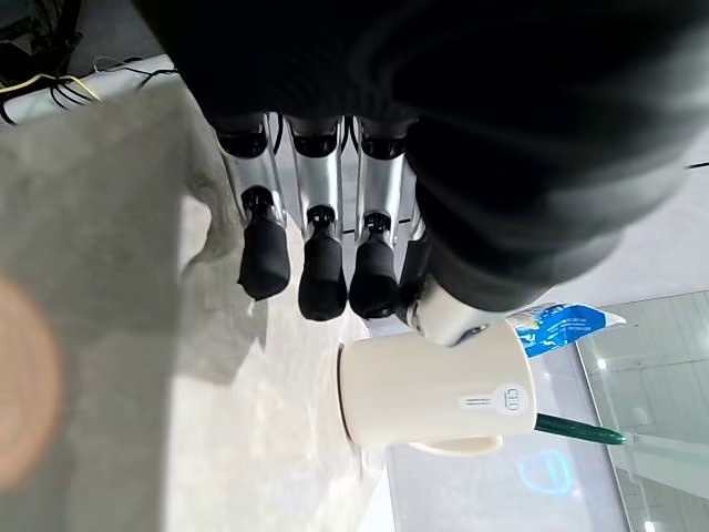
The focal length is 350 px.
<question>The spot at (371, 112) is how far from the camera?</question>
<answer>6.6 centimeters.</answer>
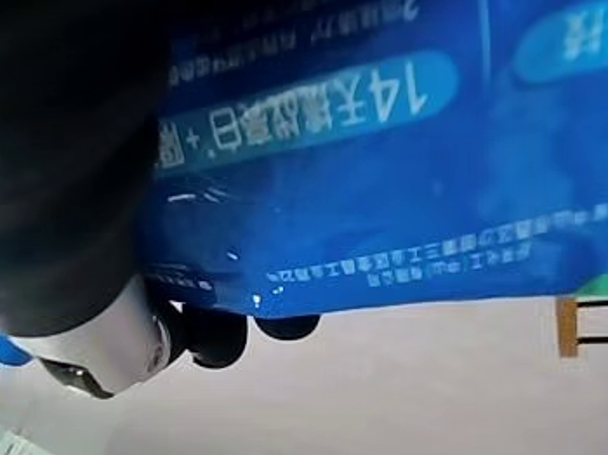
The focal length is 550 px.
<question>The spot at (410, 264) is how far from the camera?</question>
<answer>11.0 centimeters.</answer>
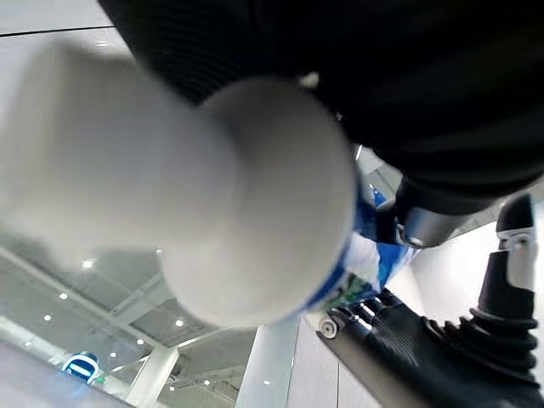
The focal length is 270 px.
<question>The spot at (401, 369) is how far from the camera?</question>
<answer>14.8 centimeters.</answer>
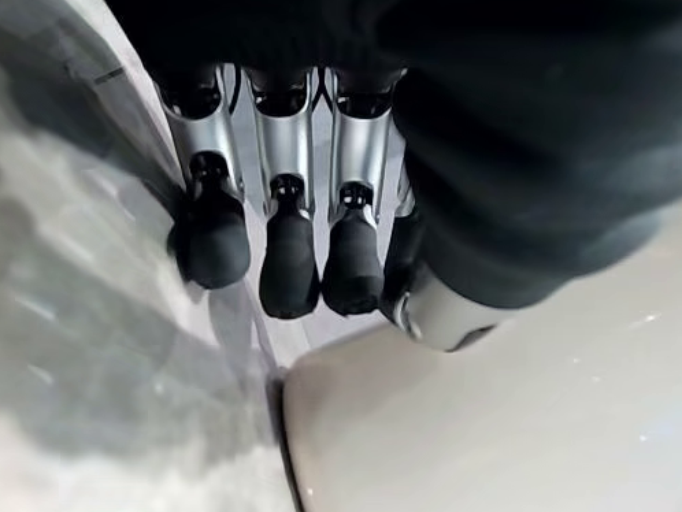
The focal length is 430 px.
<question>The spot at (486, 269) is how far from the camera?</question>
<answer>8.2 centimeters.</answer>
